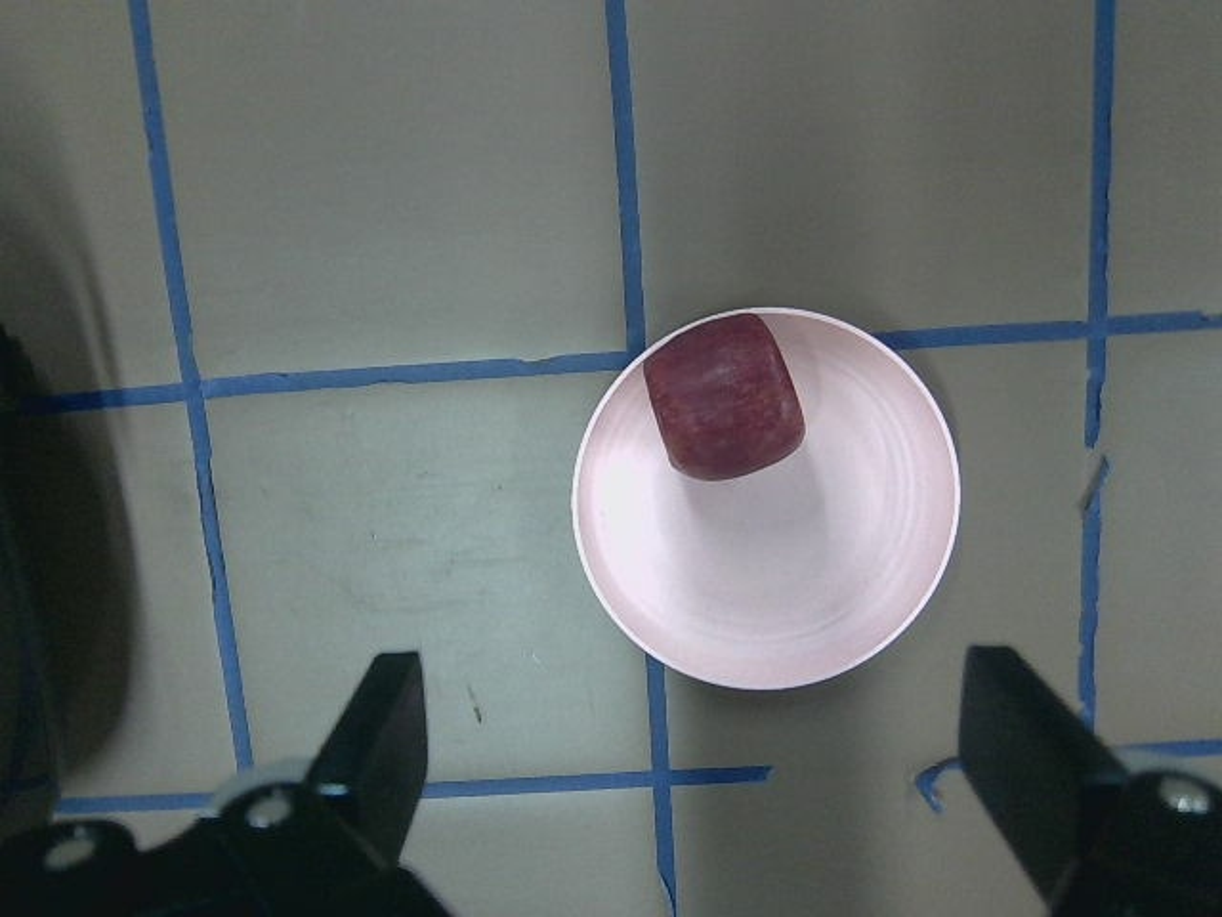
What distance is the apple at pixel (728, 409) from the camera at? approx. 39.3 centimetres
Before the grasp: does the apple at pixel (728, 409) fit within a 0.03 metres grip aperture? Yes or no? no
